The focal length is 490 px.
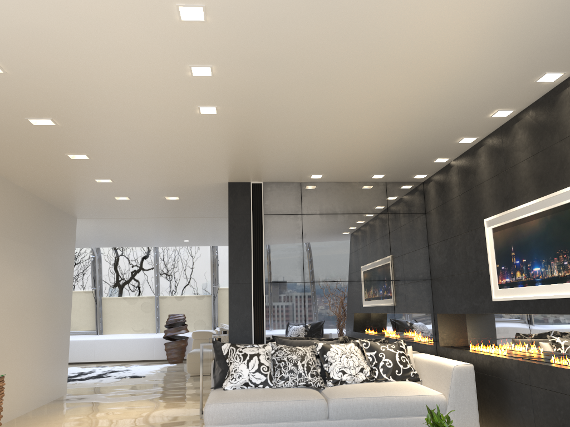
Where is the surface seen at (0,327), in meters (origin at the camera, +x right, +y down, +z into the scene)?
(-3.36, 1.35, 5.84)

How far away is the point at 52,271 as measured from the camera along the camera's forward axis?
292 inches

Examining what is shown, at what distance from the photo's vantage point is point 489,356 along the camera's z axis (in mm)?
4890

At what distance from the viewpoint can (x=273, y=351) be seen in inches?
212

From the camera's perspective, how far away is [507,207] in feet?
14.9

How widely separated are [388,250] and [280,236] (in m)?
1.41

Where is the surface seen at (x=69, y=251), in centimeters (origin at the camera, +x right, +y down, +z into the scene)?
(-357, 62, 817)

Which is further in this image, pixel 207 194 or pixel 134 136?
pixel 207 194

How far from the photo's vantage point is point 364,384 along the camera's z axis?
520cm

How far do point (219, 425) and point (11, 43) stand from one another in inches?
138

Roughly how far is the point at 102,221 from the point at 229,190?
3.54 metres

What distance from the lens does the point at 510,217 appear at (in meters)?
4.47

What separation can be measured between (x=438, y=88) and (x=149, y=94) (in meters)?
2.24

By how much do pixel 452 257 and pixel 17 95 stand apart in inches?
184

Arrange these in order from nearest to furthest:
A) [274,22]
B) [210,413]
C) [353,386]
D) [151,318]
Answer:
[274,22]
[210,413]
[353,386]
[151,318]

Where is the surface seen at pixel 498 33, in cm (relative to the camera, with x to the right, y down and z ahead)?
(133, -112, 307)

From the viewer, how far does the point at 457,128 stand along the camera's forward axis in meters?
4.70

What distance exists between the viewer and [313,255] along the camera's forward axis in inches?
249

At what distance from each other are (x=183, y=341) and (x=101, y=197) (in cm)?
663

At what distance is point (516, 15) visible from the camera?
2884 mm

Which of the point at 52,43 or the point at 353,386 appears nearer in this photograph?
the point at 52,43

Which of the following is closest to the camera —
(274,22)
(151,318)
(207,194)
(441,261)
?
(274,22)

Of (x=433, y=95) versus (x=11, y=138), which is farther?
(x=11, y=138)
